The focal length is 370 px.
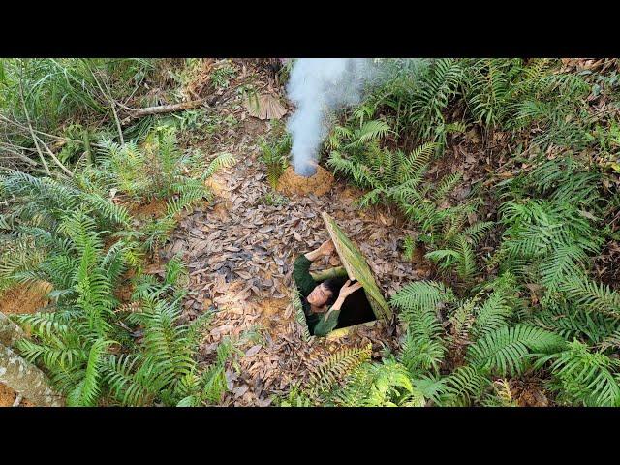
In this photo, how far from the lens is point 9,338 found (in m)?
3.05

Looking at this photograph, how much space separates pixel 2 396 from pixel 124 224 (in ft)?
6.35

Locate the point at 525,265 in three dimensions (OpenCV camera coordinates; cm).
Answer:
(211, 33, 367)

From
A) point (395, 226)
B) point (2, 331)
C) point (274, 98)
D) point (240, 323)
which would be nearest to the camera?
point (2, 331)

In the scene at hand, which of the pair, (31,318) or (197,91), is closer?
(31,318)

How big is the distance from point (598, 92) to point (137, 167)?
5.31m

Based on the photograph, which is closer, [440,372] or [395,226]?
[440,372]

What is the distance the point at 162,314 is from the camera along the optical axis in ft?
10.6

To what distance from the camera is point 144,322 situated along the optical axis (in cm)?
333

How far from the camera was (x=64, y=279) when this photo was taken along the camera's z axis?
3.71 m

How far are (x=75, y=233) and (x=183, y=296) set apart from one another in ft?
4.14

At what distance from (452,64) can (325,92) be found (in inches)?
69.6

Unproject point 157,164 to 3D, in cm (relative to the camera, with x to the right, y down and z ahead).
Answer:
(-202, -91, 496)

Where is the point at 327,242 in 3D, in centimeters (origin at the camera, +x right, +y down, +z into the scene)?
(21, 12, 430)

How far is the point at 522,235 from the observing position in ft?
12.0

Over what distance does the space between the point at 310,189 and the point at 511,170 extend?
245 centimetres

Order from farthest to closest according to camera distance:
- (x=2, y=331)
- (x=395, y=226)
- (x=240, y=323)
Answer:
(x=395, y=226) → (x=240, y=323) → (x=2, y=331)

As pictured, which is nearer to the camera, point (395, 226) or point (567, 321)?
point (567, 321)

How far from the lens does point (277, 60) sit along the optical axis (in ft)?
20.0

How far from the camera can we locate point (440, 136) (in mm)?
4789

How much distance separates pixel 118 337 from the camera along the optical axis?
3.54m

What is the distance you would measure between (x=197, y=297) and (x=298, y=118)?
9.69 ft

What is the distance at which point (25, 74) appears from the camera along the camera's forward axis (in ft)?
17.3
